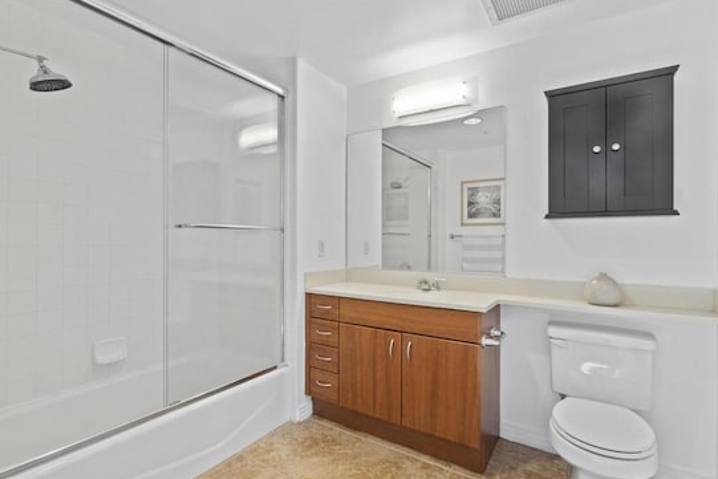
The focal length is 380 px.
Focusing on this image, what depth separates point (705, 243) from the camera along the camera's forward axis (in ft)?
6.03

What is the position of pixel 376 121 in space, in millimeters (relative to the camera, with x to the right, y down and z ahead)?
(124, -865, 2847)

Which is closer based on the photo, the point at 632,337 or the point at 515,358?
the point at 632,337

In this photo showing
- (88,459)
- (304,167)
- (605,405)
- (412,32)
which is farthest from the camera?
(304,167)

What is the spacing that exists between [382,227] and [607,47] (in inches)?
64.6

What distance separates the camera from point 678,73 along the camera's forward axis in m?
1.91

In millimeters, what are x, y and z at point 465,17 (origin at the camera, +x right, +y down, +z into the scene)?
(551, -1154, 2043)

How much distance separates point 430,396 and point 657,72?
197 centimetres

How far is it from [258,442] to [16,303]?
1502mm

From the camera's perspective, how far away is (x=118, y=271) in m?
2.40

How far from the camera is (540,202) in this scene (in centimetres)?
223

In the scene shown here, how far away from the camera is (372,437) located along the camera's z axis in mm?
2325

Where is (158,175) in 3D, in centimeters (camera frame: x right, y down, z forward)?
(-130, -41, 246)

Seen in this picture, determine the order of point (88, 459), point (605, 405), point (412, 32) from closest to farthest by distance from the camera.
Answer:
point (88, 459)
point (605, 405)
point (412, 32)

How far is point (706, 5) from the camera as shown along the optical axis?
186 centimetres

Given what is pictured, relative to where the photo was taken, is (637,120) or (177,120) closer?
(637,120)

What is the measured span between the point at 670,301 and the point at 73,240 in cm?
319

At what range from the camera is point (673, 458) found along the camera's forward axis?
1.88 metres

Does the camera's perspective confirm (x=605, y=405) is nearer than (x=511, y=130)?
Yes

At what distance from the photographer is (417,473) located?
1.97m

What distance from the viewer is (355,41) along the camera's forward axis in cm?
230

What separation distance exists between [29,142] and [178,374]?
148cm

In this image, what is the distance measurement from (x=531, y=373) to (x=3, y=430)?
2.71 metres
